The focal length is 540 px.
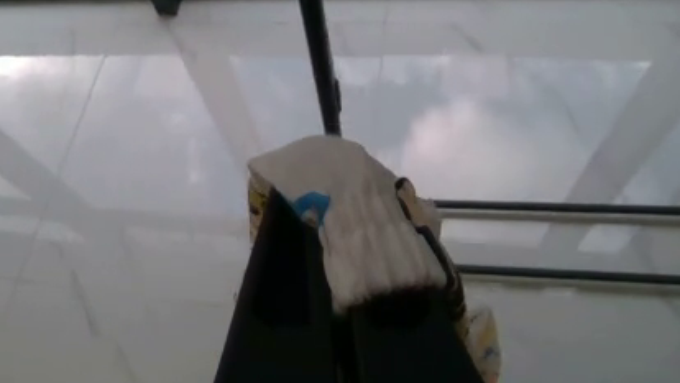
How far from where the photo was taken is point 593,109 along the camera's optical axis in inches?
52.40

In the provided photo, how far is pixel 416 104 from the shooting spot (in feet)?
4.527

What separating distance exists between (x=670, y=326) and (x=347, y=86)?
862 mm

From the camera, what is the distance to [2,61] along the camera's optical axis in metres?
1.562

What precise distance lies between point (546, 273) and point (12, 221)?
1291 mm

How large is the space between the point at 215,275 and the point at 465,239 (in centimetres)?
56.6

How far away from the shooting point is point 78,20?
160.3cm

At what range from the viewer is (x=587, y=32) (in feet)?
4.665

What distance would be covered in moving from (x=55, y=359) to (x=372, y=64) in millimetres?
1058

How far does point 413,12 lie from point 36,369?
1302mm

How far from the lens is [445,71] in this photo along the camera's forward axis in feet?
4.629

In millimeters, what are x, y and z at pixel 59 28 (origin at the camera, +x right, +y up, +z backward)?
(-901, 525, -1598)

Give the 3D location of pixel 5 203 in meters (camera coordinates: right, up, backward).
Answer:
(-0.902, -0.032, -1.338)

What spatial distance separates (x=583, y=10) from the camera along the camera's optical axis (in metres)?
1.450

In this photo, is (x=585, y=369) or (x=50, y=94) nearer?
(x=585, y=369)

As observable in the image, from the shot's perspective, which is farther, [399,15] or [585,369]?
[399,15]

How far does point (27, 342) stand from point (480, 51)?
4.319 ft

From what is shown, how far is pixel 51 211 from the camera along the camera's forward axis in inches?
51.93

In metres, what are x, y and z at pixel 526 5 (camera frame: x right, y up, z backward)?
(0.488, 0.495, -1.470)

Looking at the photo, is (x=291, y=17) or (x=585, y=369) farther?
(x=291, y=17)

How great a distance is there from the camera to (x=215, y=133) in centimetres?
138.6
